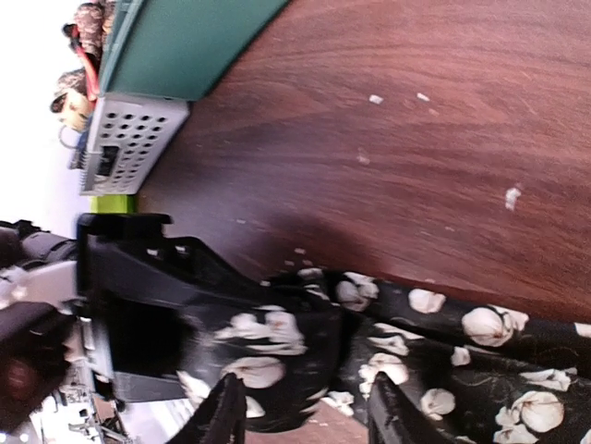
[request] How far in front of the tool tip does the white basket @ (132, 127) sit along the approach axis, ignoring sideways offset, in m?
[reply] 0.192 m
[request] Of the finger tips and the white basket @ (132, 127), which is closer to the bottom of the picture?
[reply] the finger tips
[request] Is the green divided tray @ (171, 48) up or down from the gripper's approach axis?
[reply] up
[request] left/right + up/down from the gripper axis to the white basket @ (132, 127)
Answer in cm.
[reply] 15.1 cm left; 6.5 cm up
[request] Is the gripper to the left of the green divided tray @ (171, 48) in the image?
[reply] no
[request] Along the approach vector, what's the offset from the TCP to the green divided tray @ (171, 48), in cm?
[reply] 13.1 cm
